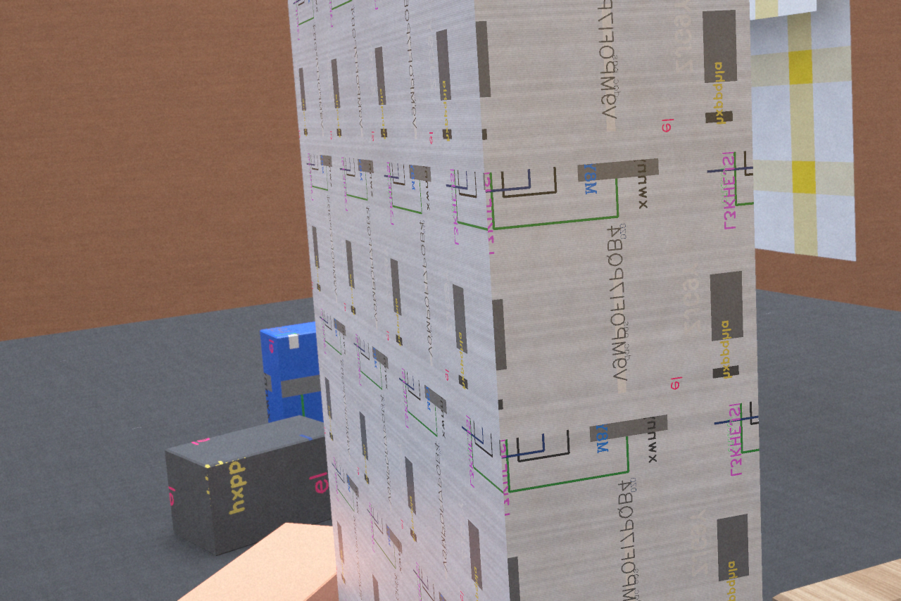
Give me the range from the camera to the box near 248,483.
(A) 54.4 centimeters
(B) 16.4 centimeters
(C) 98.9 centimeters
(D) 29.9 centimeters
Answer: (A)
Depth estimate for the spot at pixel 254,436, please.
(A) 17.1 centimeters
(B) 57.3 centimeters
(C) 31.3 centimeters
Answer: (B)
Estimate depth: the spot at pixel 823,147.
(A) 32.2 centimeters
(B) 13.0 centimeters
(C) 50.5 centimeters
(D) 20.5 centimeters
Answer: (C)
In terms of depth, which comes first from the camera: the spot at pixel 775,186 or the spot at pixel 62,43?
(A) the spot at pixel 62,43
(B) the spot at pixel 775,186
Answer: (B)
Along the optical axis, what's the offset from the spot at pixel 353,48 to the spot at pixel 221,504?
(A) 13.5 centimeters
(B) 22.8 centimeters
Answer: (B)
